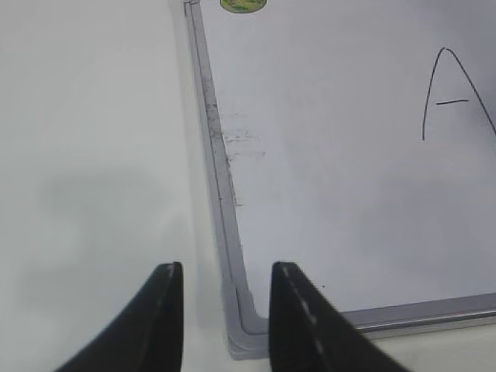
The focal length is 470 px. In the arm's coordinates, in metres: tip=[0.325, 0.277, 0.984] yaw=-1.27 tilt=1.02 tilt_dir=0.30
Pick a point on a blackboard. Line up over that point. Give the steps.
Blackboard: pixel (216, 149)
Going straight down, the gripper lands: below the image
Gap right in the image ≈ -0.005 m
Gap up in the image ≈ 0.219 m
Image right, in the arm's axes = (cos(yaw), sin(yaw)) = (cos(-1.27), sin(-1.27)) = (0.296, -0.955)
Image up, in the arm's axes = (-sin(yaw), cos(yaw)) = (0.955, 0.296)
Move = gap right * image right + gap up * image up = -0.005 * (0.296, -0.955) + 0.219 * (0.955, 0.296) = (0.208, 0.070) m
New position = tip + move = (0.325, 0.277) + (0.208, 0.070) = (0.533, 0.347) m
Length of the move = sqrt(0.208^2 + 0.070^2) = 0.219 m
Already lined up (within 0.02 m)? 0.219 >= 0.02, so no
